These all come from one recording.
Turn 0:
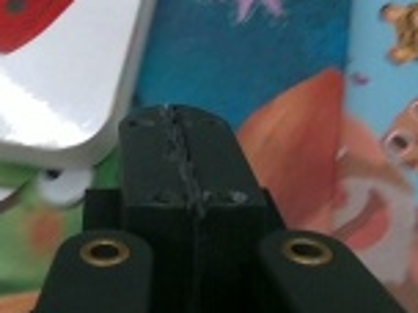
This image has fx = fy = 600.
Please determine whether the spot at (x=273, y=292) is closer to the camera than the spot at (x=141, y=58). yes
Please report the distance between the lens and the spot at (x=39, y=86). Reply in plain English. I'd estimate 11.4cm.
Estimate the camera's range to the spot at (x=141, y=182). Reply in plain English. About 7.8cm from the camera.
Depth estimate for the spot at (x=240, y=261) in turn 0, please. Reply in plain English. Depth: 7.6cm.
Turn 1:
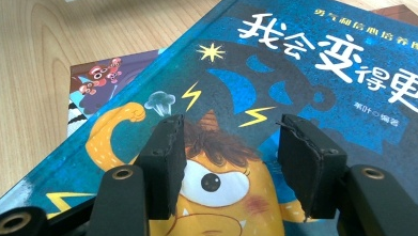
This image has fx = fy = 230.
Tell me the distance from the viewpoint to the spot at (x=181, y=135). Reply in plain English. It's about 8.7cm away.
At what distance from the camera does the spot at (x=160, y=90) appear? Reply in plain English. Depth: 13.1cm.
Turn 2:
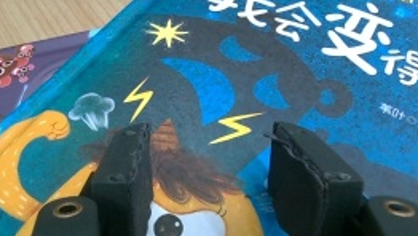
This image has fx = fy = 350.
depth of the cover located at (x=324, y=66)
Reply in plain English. It's roughly 14.1cm from the lens.
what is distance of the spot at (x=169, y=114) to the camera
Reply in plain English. It's roughly 12.4cm from the lens.
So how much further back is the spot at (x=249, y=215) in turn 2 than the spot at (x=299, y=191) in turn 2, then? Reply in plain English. Around 2.6cm deeper.
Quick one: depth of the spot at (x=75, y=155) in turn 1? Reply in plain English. That's 11.2cm.
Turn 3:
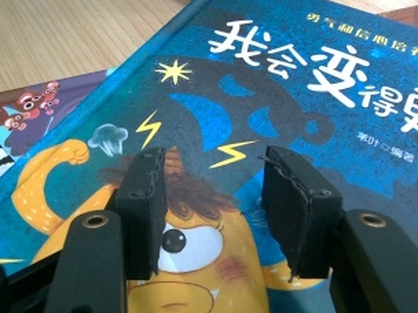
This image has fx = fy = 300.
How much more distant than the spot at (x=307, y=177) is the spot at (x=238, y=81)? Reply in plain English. That's about 6.7cm.
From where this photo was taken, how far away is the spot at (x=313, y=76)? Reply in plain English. I'd estimate 14.7cm.
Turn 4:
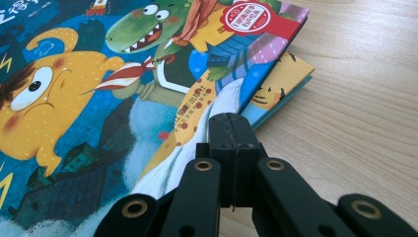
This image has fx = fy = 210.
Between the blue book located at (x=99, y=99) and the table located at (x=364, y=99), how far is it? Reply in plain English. Looks like 17.5cm.
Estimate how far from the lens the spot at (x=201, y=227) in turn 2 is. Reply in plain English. Roughly 10.2cm from the viewpoint.
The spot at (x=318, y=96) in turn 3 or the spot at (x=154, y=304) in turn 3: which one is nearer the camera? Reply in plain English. The spot at (x=154, y=304) in turn 3 is closer to the camera.
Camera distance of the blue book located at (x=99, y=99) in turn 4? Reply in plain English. Close to 14.2cm.
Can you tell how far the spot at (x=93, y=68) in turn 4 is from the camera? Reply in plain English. Depth: 15.6cm.
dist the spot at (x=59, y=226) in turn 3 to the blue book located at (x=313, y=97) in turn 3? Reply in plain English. roughly 11.9cm
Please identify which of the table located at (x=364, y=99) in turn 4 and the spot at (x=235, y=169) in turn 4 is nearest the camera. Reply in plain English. The spot at (x=235, y=169) in turn 4.
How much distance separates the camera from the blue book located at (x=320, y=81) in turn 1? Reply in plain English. 13.2cm, roughly.
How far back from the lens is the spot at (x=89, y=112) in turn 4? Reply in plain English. That's 13.8cm.
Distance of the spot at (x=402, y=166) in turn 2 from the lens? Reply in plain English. Roughly 11.7cm from the viewpoint.
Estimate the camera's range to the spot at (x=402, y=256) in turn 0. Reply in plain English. Roughly 11.7cm from the viewpoint.
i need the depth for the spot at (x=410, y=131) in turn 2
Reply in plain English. The depth is 12.6cm.
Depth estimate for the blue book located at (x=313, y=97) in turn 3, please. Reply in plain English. I'd say 13.9cm.
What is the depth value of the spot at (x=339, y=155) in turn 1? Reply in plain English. Depth: 6.5cm.
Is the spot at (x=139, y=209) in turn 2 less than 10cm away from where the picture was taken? yes
